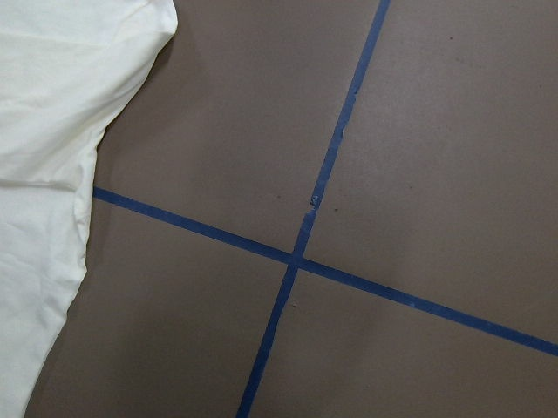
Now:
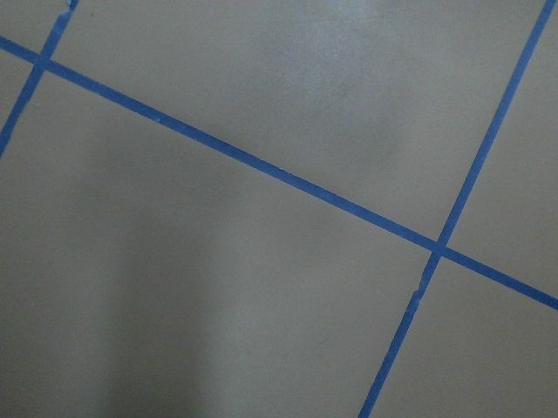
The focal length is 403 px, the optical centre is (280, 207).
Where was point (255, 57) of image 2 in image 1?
[494, 230]
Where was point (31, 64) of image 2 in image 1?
[286, 265]
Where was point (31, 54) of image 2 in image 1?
[284, 255]
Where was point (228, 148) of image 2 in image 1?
[487, 325]
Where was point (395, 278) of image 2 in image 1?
out of view
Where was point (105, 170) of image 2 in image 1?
[368, 364]
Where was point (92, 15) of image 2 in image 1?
[335, 210]
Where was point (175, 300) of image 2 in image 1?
out of view
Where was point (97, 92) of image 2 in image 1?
[350, 284]
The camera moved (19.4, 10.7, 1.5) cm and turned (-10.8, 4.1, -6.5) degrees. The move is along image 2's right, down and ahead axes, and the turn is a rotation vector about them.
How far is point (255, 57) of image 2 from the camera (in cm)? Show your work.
Same point in image 1: (494, 230)
Lens distortion: small
Corrected for the turn = (494, 230) rotated by (10.8, -4.1, 6.5) degrees = (459, 176)
Shift in x = 459 − 255 = 204 px
Pixels from centre = 459 − 280 = 179 px
Depth = (focal length × move right − pixels from centre × move ahead) ÷ shift = (403 × 19.4 − 179 × 1.5) ÷ 204 = (7818.2 − 268.5) ÷ 204 = 7549.7 ÷ 204 = 37.0 cm
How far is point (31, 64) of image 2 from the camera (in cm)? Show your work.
Same point in image 1: (286, 265)
Lens distortion: small
Corrected for the turn = (286, 265) rotated by (10.8, -4.1, 6.5) degrees = (255, 187)
Shift in x = 255 − 31 = 224 px
Pixels from centre = 255 − 280 = -25 px
Depth = (focal length × move right − pixels from centre × move ahead) ÷ shift = (403 × 19.4 − (-25) × 1.5) ÷ 224 = (7818.2 − (-37.5)) ÷ 224 = 7855.7 ÷ 224 = 35.1 cm
